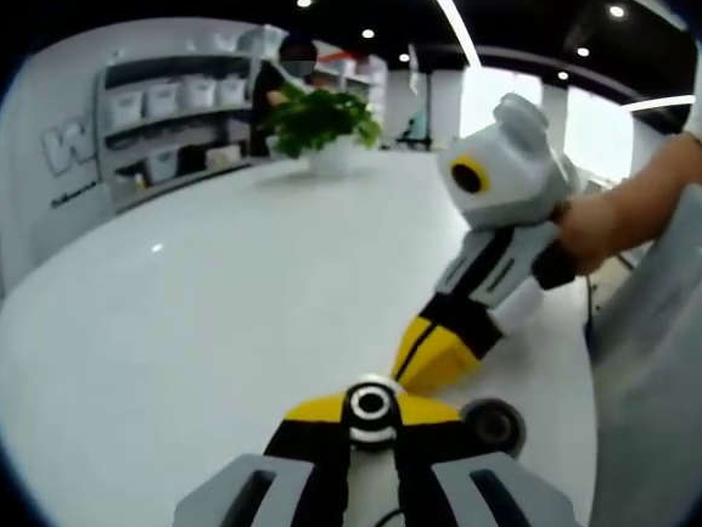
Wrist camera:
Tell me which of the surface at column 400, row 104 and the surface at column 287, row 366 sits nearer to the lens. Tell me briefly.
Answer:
Should be the surface at column 287, row 366.
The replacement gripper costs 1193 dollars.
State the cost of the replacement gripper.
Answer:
The replacement gripper costs 1193 dollars.
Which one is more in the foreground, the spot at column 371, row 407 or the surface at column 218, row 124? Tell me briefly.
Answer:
Going with the spot at column 371, row 407.
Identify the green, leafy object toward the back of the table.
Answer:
It is a potted plant in a white pot.
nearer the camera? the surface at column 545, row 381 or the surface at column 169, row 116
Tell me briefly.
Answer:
The surface at column 545, row 381.
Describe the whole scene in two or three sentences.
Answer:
A gripper with yellow and black fingers holds a small ring-shaped part above a glossy white table, while a person's hand on the right holds a similar device. A dark round object lies on the table near the fingers. Behind them are a leafy potted plant, shelves with white bins and bright windows under a dark ceiling.
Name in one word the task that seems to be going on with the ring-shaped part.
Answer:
Grasping
